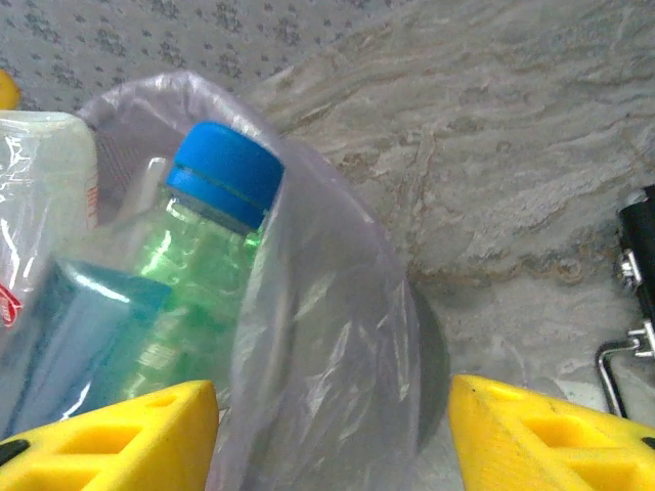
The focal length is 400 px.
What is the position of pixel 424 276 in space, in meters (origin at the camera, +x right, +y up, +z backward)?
(0.095, -0.031, -0.397)

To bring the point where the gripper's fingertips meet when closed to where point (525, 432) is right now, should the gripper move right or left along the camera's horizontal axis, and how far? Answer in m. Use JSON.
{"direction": "right", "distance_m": 0.031}

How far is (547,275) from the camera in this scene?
34.0 cm

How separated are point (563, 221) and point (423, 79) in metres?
0.240

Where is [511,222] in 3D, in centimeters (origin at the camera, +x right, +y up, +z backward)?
(17.0, 2.2, -37.0)

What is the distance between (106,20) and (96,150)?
45.5cm

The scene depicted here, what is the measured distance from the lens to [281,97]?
1.978 ft

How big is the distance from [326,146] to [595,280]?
33.6 centimetres

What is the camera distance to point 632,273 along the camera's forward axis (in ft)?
0.885

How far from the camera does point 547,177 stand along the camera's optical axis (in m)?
0.367

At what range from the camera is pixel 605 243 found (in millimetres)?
326

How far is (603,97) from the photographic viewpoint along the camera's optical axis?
0.363 m

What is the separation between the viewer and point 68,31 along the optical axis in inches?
22.51

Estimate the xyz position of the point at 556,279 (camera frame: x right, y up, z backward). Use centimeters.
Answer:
(19.2, -2.9, -33.6)

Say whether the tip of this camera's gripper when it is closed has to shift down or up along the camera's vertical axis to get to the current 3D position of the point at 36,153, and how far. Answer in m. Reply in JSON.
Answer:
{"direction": "up", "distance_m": 0.084}

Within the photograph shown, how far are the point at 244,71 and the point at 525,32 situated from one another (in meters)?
0.421

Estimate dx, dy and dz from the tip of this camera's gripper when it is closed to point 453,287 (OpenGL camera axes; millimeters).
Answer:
(117, -4, -285)

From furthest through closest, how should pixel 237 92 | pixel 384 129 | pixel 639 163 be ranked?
pixel 237 92
pixel 384 129
pixel 639 163

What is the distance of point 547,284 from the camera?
0.338 m

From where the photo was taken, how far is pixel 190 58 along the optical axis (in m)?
0.625

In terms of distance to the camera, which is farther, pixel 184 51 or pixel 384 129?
pixel 184 51

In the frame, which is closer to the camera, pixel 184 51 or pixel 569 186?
pixel 569 186

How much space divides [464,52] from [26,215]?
0.454 metres

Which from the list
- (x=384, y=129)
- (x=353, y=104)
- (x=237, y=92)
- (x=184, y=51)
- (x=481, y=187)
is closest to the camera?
(x=481, y=187)

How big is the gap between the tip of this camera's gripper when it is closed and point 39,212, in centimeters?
21.1

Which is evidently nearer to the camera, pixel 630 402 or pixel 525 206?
pixel 630 402

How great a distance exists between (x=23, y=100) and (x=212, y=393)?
0.829 m
